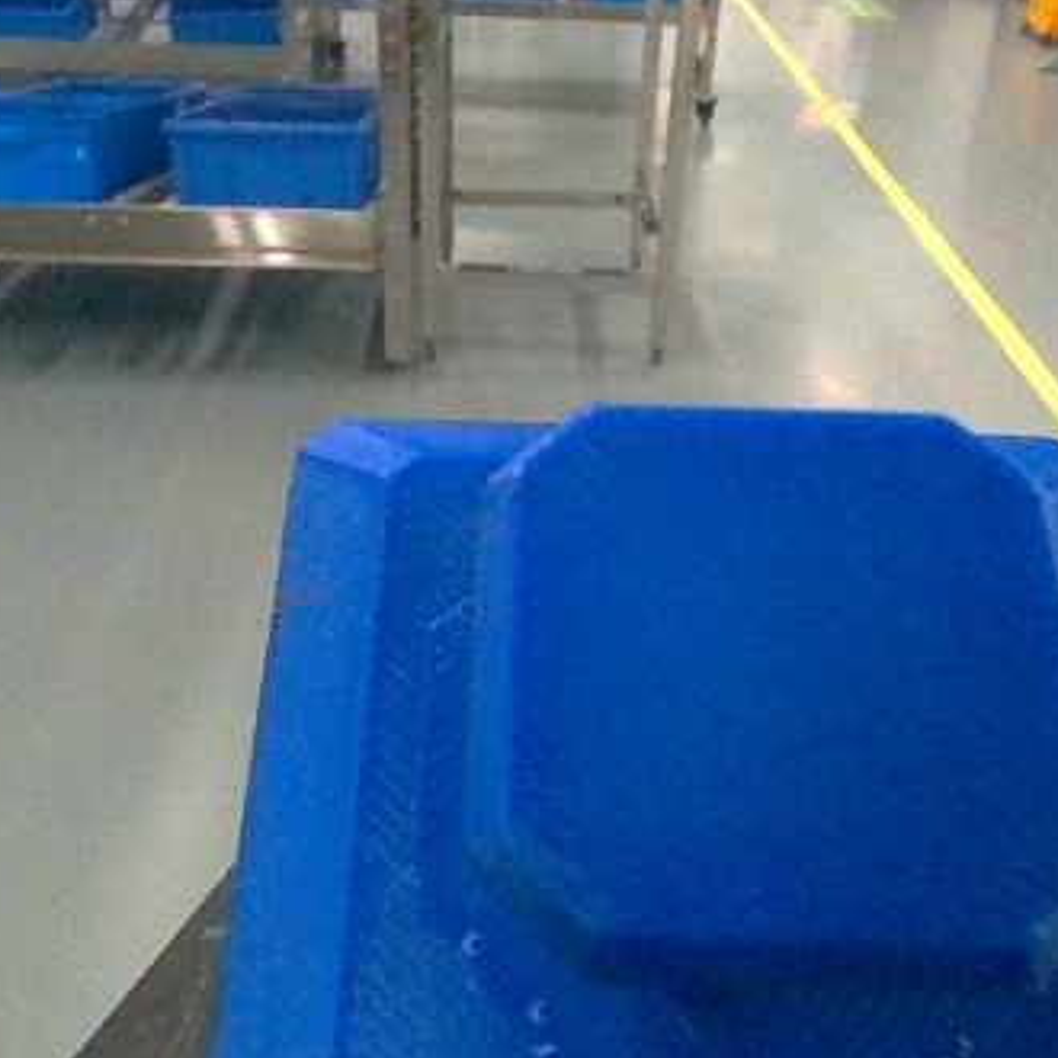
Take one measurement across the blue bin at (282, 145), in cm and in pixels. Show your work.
True size: about 35.6 cm
Edge pixels: (171, 145), (376, 145)
Size in the image = 376 - 171 = 205 px
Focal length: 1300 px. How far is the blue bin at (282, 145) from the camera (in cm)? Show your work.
Distance from the camera = focal length * true size / size in the image = 1300 * 35.6 / 205 = 225.8 cm
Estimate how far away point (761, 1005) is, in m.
0.061
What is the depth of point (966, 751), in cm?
6.2
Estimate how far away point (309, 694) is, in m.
0.065
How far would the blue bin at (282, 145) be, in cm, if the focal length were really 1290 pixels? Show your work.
Distance from the camera = focal length * true size / size in the image = 1290 * 35.6 / 205 = 224.0 cm
